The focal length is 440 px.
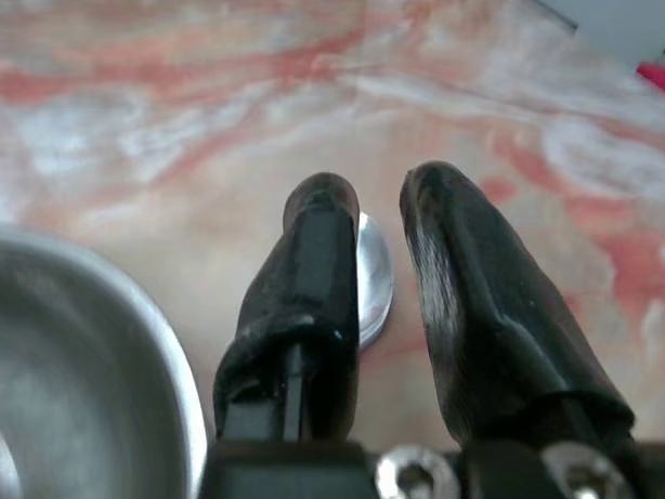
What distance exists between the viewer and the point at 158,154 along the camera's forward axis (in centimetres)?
23.0

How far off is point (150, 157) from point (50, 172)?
0.05 metres

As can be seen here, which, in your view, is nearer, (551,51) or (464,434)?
(464,434)

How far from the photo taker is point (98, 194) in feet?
0.67

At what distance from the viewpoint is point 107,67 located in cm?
30.9

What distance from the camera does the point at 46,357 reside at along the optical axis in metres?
0.12

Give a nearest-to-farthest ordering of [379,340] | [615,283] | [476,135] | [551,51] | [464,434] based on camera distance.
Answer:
[464,434]
[379,340]
[615,283]
[476,135]
[551,51]

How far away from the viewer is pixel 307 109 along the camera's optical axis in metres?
0.28

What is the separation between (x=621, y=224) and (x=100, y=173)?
0.860ft

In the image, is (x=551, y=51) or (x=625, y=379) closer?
(x=625, y=379)

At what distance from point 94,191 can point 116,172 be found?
0.054 feet

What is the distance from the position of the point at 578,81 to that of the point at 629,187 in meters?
0.15

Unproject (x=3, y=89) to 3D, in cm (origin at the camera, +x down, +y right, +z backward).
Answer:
(-10.4, -21.3, -27.6)

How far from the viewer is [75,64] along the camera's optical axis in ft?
1.02

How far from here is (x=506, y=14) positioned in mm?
482

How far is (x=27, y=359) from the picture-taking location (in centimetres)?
12.1

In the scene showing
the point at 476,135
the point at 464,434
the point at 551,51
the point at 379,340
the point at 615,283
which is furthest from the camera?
the point at 551,51

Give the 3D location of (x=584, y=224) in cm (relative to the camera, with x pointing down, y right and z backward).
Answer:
(-1.2, 12.5, -21.5)

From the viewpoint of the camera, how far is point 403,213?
0.10 meters

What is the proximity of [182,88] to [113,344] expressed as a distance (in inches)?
8.83

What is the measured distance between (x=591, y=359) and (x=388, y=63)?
327 mm

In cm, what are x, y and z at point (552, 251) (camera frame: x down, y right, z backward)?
(0.1, 10.1, -19.8)
